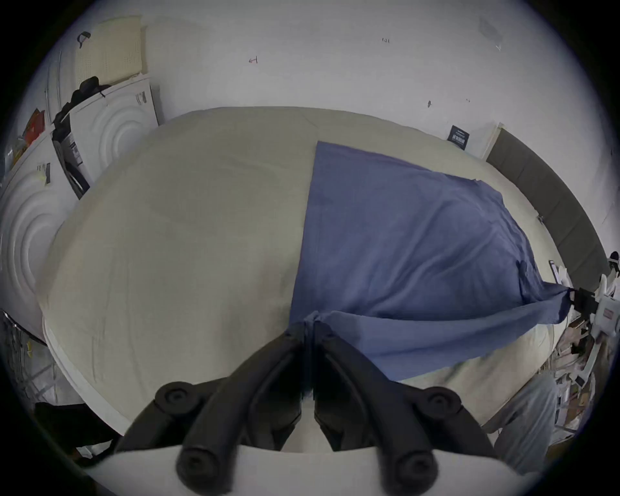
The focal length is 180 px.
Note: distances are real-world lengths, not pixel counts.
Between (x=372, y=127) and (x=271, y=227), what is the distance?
662 mm

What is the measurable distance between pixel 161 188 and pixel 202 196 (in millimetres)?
123

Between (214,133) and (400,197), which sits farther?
(214,133)

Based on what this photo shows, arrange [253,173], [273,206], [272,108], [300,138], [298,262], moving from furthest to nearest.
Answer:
[272,108], [300,138], [253,173], [273,206], [298,262]

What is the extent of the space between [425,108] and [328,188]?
1.03m

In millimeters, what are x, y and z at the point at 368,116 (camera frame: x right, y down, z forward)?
(301, -689, 763)

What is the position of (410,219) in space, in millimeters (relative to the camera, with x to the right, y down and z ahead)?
(156, -46, 255)

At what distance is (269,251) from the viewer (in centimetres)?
20.9

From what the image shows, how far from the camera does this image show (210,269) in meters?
0.19

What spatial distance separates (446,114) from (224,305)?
135.7 centimetres

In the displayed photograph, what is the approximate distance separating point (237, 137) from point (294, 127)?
17.7 cm

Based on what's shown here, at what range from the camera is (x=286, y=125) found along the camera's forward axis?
1.634ft

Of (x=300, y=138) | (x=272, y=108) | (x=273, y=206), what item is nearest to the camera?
(x=273, y=206)

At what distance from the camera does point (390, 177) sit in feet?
1.07

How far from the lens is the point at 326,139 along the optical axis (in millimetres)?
430

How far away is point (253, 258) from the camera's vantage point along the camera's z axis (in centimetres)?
20.2

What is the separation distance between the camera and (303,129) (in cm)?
47.7

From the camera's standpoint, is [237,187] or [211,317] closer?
[211,317]

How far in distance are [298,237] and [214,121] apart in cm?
70.1

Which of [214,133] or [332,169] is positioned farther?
[214,133]

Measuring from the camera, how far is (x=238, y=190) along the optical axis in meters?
0.27

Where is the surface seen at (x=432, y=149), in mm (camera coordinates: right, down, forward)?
(481, -390, 549)

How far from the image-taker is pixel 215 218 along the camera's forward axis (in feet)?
0.76
